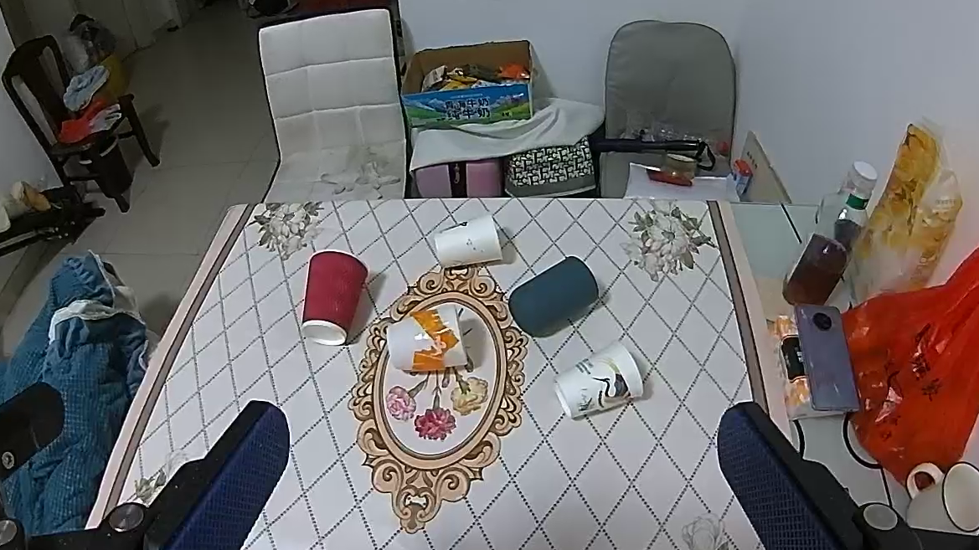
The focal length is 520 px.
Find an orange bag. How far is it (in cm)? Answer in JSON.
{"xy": [926, 359], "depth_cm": 43.9}
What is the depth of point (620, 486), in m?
0.528
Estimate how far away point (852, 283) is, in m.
0.687
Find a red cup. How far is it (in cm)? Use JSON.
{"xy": [333, 296], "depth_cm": 65.5}
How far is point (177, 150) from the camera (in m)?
2.404
